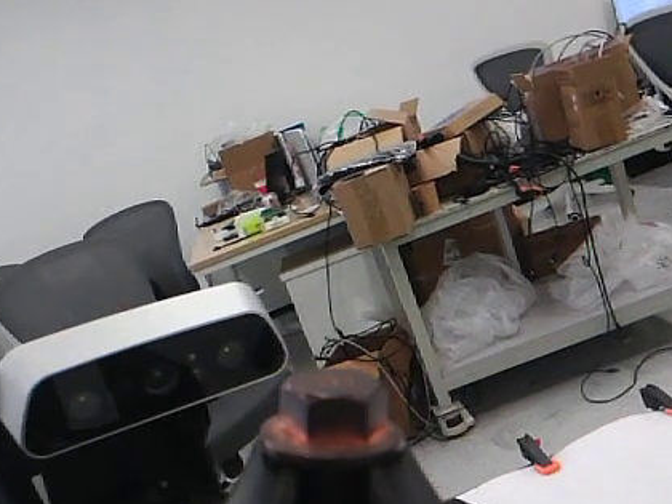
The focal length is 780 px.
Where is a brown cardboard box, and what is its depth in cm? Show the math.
Pixel: (242, 159)
Opposite edges: (245, 142), (259, 179)
Size in pixels = sqrt((259 - 245)**2 + (179 - 142)**2) = 40 px
Physical size ~ 17.8 cm
Distance = focal length * physical size / size in pixels = 780 * 17.8 / 40 = 347.1 cm
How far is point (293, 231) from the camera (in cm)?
270.1
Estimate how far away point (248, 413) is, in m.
2.15
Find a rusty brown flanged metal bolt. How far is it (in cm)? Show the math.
Pixel: (333, 412)
Opposite edges: (332, 370), (332, 460)
Size in pixels = 460 - 370 = 90 px
Physical size ~ 1.2 cm
Distance = focal length * physical size / size in pixels = 780 * 1.2 / 90 = 10.4 cm
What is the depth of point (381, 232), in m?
2.17
